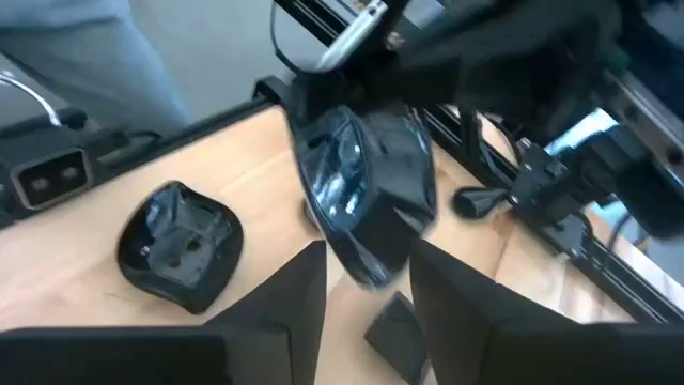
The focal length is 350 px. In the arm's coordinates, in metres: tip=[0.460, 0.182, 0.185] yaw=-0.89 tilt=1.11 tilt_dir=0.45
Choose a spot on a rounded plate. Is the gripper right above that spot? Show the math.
Rounded plate: at (369, 193)
Where the gripper would land: (240, 380)
Gap right in the image ≈ 0.000 m
Gap up in the image ≈ 0.026 m
Image right, in the arm's axes = (cos(yaw), sin(yaw)) = (cos(-0.89), sin(-0.89)) = (0.629, -0.777)
Image up, in the arm's axes = (-sin(yaw), cos(yaw)) = (0.777, 0.629)
Move = gap right × image right + gap up × image up = 0.000 × (0.629, -0.777) + 0.026 × (0.777, 0.629) = (0.020, 0.016) m
Goal = tip + move = (0.460, 0.182) + (0.020, 0.016) = (0.480, 0.198) m
Length of the move = √(0.020² + 0.016²) = 0.026 m
Lined up (within 0.02 m)? 0.026 ≥ 0.02, so no
